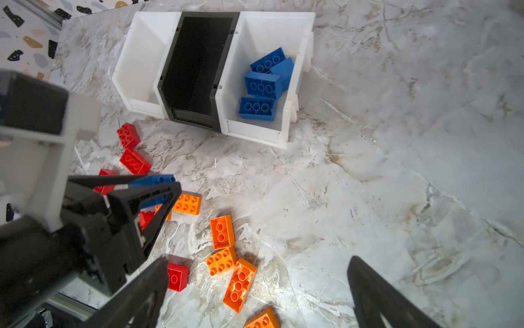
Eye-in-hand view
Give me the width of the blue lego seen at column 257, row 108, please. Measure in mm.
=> 39
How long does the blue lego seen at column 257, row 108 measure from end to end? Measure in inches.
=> 2.6
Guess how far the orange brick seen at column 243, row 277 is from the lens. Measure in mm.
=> 293
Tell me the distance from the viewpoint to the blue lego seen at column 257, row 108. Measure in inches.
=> 13.1
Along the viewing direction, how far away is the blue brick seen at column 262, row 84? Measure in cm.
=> 30.5
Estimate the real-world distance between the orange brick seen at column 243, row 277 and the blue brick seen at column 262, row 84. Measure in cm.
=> 29.4
